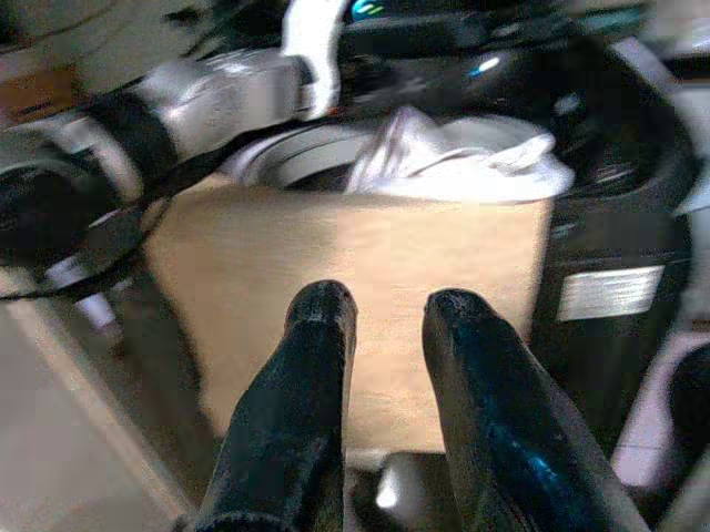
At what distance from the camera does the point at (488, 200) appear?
About 34 cm from the camera.

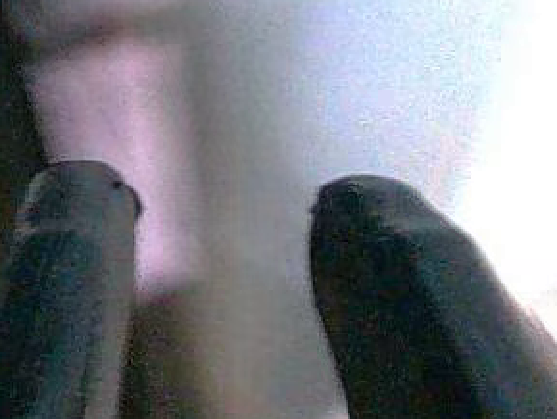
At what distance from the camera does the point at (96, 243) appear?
About 7 cm from the camera.

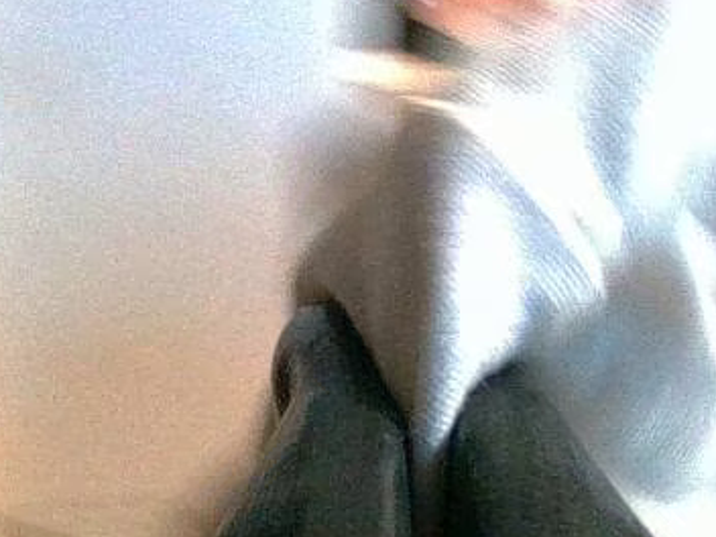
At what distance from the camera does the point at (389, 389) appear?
About 8 cm from the camera.

